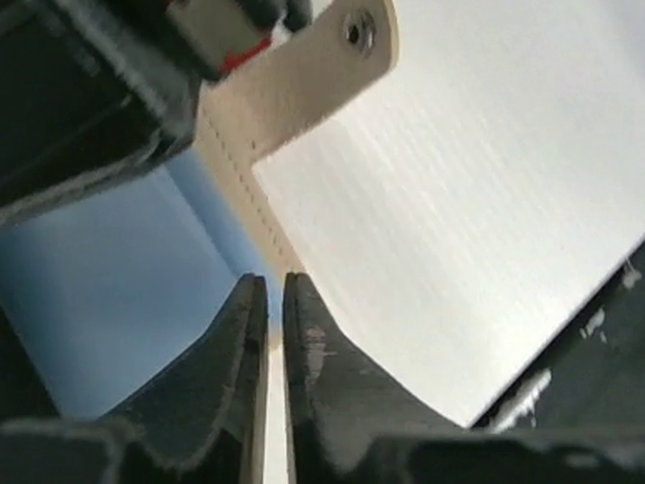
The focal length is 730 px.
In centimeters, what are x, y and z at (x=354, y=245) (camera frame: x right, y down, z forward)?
(0.8, 0.1, 19.0)

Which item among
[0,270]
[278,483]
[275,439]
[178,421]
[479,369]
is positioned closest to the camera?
[178,421]

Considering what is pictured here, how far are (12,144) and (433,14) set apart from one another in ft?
0.444

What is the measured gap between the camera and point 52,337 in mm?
152

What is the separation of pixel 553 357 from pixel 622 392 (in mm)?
29

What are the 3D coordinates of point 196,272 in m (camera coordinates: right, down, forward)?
(-0.029, 0.007, 0.165)

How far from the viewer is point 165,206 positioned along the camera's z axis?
161 mm

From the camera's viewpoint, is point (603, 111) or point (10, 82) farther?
point (603, 111)

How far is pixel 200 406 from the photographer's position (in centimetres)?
8.3

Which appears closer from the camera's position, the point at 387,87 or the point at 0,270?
the point at 0,270

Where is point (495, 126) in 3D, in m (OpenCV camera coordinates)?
(0.049, -0.033, 0.208)

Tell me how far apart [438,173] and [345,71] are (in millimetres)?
68

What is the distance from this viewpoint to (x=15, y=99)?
0.287 feet

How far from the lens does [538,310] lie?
0.217m

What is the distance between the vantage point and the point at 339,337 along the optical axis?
0.107m

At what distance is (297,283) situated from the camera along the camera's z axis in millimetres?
137

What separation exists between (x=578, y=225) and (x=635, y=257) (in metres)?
0.025

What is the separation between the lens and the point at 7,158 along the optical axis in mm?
95

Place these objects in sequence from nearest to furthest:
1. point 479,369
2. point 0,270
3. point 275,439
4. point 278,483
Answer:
point 275,439 < point 0,270 < point 278,483 < point 479,369

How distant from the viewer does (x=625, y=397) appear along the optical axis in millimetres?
232

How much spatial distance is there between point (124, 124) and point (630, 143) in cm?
18.8

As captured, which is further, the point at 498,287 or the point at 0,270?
the point at 498,287

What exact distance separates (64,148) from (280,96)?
7.0 cm
